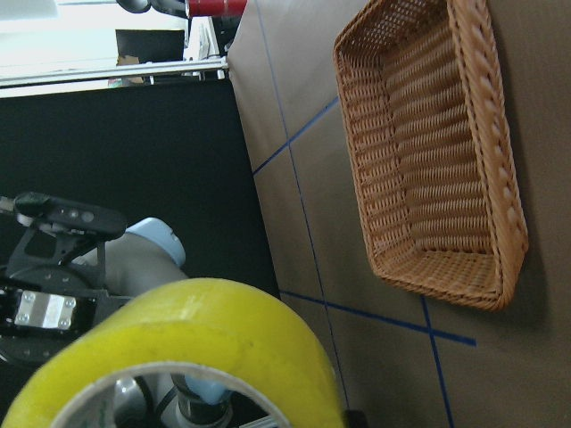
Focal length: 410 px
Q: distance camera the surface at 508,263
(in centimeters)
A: 37
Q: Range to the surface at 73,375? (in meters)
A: 0.11
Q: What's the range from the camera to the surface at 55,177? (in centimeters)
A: 121
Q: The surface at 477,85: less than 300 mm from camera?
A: no
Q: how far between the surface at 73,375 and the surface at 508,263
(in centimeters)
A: 36
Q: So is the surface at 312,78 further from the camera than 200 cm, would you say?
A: no
